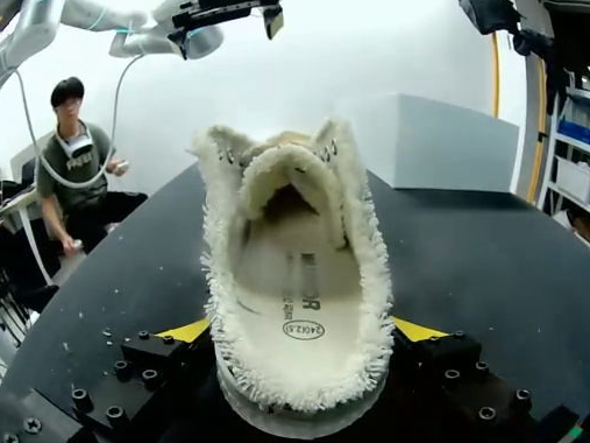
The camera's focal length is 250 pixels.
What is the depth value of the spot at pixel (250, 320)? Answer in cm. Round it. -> The depth is 9 cm.
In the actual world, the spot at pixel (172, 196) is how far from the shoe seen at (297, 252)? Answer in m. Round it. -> It comes to 0.28 m.
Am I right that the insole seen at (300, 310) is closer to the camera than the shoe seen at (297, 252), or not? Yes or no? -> yes
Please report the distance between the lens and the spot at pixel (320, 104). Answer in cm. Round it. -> I'd estimate 135 cm.
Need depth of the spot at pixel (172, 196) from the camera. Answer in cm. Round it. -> The camera is 35 cm from the spot at pixel (172, 196).
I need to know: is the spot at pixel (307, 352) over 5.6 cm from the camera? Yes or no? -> yes
